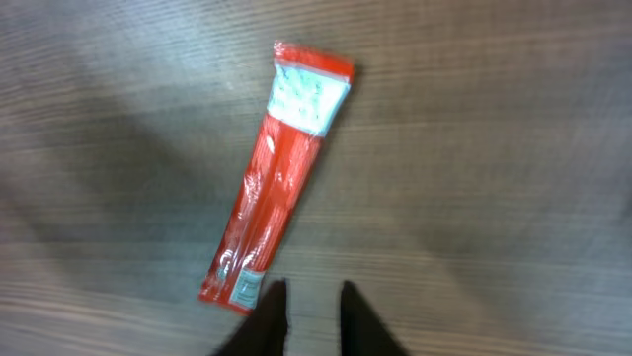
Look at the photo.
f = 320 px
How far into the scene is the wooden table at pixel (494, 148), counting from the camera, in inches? Approximately 5.3 in.
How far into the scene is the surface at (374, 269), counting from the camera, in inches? Approximately 6.4 in.
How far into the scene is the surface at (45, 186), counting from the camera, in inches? Approximately 8.2 in.
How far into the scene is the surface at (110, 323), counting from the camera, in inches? Approximately 9.1 in.
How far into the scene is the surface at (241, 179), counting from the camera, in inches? Approximately 6.6 in.
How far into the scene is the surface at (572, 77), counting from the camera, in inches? Approximately 4.7 in.
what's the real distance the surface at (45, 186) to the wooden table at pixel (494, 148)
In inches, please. Approximately 10.3 in.
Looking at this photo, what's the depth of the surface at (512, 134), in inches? Approximately 5.1 in.
